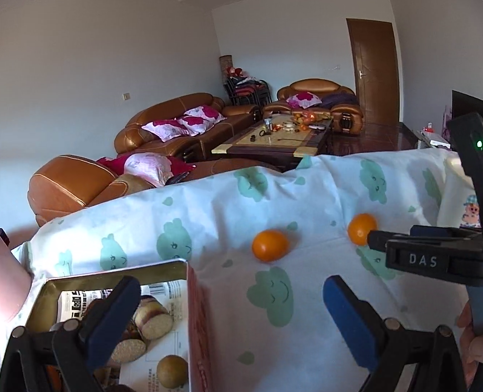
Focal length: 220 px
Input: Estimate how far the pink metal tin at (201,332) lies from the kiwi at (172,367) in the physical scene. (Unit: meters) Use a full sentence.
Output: The distance from the kiwi at (172,367) to the pink metal tin at (201,332) is 0.039 meters.
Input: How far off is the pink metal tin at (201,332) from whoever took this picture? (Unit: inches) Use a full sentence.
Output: In this image, the depth of the pink metal tin at (201,332) is roughly 5.9 inches.
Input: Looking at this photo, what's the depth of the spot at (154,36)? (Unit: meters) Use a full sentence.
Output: In camera coordinates, the spot at (154,36) has a depth of 2.473 meters.
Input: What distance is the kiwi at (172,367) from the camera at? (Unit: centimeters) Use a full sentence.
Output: The depth of the kiwi at (172,367) is 12.0 centimeters.
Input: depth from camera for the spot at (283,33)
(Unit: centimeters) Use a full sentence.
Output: Looking through the camera, the spot at (283,33) is about 329.8 centimeters away.
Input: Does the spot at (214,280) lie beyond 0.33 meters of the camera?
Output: Nope.
